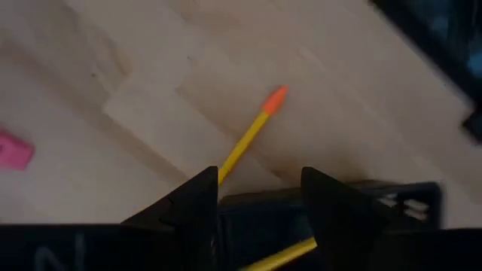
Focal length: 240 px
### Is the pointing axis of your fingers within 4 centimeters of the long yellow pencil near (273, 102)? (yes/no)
Yes

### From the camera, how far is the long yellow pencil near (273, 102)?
About 18.8 centimeters.

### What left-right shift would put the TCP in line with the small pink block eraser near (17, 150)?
It comes to 18.0 centimeters left.

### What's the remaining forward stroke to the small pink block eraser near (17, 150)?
7.0 centimeters in the pointing direction.

